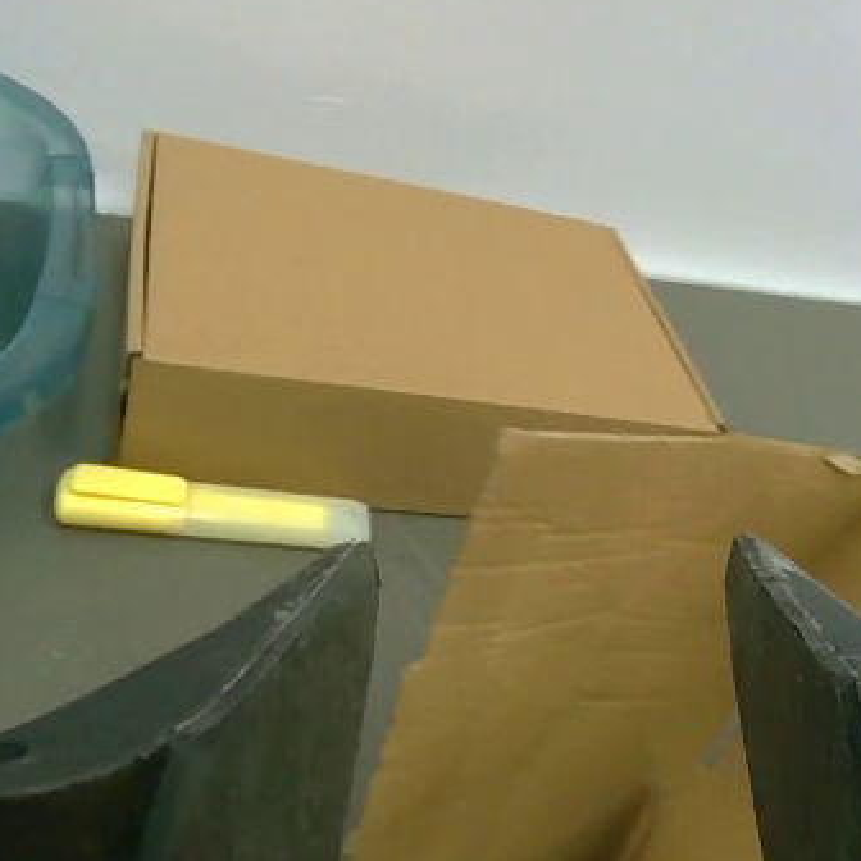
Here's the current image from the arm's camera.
The lateral offset of the box seen at [342, 331] from the gripper fingertips is 3.4 in left.
Projected onto the approach axis, the distance from the fingertips to the yellow marker seen at [98, 498] comes to 5.5 in.
To reach the yellow marker seen at [98, 498], the hand has to go left.
Depth-wise, along the approach, the box seen at [342, 331] lies in front of the fingers by 8.8 in.
